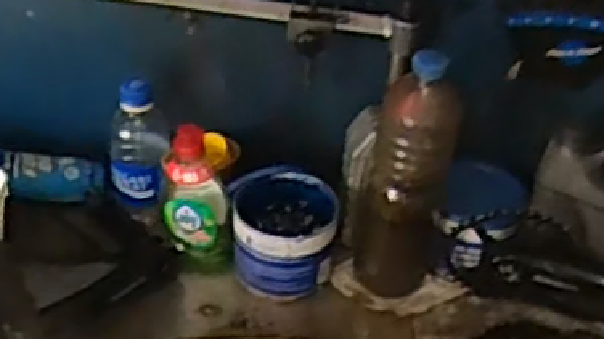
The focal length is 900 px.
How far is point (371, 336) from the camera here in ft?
3.024

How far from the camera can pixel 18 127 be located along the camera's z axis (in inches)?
39.81

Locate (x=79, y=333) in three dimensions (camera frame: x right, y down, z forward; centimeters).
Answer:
(-21.0, 15.5, 86.1)

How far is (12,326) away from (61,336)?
214 mm

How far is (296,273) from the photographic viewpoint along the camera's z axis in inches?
34.96

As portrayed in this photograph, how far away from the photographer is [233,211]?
0.897 m

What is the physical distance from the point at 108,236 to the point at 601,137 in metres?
0.533

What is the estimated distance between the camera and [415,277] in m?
0.917

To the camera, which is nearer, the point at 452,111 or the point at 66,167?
the point at 452,111

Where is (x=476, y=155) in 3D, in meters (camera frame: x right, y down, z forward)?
(0.187, -0.016, 0.957)

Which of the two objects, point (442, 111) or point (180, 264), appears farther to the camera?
point (180, 264)

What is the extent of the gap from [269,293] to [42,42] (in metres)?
0.349

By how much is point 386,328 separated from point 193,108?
1.032 feet

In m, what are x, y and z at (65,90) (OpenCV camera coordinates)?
(-0.255, -0.085, 0.987)

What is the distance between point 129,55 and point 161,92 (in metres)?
0.052

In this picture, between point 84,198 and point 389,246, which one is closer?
point 389,246

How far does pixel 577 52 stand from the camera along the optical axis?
84.8 cm

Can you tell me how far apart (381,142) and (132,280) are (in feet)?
0.946

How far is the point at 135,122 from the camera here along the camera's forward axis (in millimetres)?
926

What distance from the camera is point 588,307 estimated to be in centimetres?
89.8

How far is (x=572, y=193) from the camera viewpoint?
855 millimetres
